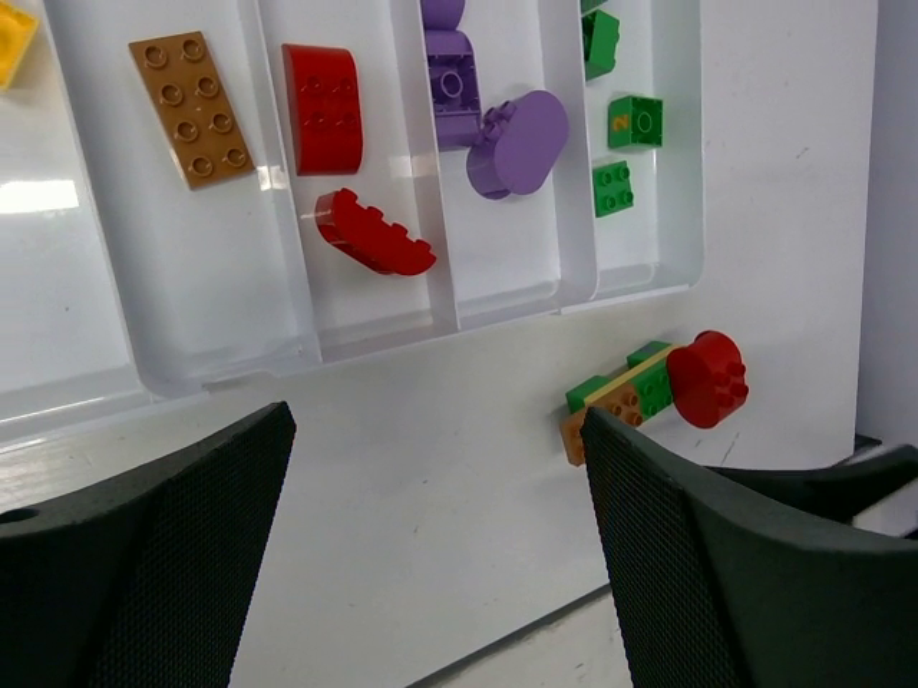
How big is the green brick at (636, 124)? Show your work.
True span: about 3.2 cm
Opposite edges: (636, 96), (636, 146)
Apparent span = 146 - 96 = 50 px
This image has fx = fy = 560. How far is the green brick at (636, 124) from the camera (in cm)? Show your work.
Distance = focal length * true span / apparent span = 560 * 3.2 / 50 = 35.8 cm
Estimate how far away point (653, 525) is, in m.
0.10
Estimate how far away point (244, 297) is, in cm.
28.5
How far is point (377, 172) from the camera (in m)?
0.31
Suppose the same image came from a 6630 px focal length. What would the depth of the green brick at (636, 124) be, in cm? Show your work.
Distance = focal length * true span / apparent span = 6630 * 3.2 / 50 = 424.3 cm
